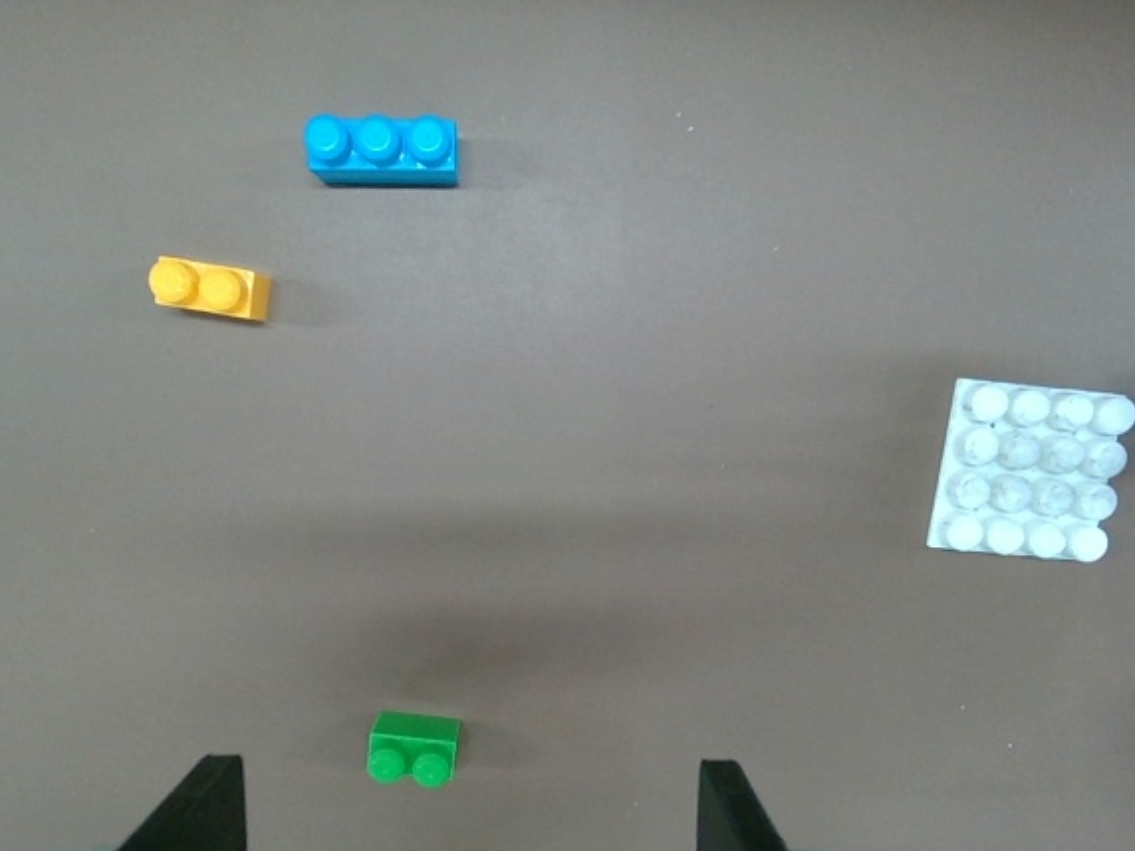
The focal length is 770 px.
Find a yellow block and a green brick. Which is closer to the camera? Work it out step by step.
Yellow block: at (193, 286), depth ≈ 48.6 cm
Green brick: at (413, 744), depth ≈ 55.9 cm
Compare the depths: 48.6 < 55.9
Answer: yellow block
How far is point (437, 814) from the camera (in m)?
0.604
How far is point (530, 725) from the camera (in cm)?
59.3
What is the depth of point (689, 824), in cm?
60.9
